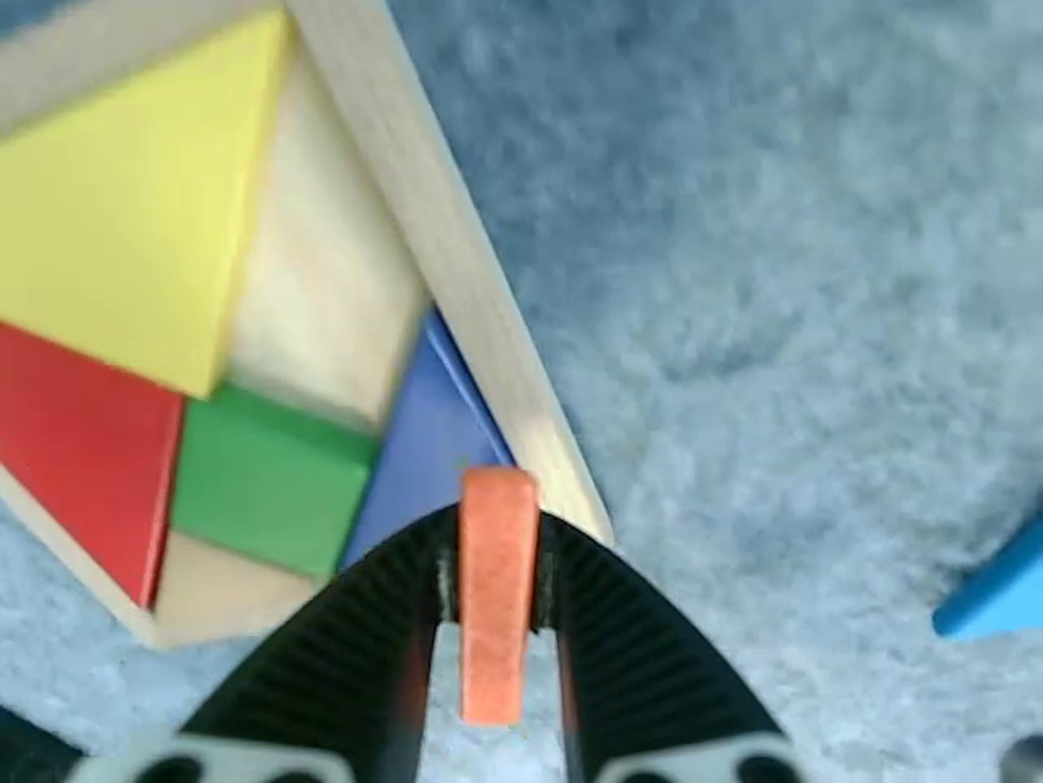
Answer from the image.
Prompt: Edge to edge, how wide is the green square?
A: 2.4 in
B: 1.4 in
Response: B

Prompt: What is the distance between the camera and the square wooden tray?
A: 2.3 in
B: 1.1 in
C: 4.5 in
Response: C

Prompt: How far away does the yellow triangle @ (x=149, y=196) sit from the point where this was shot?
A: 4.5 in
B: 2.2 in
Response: A

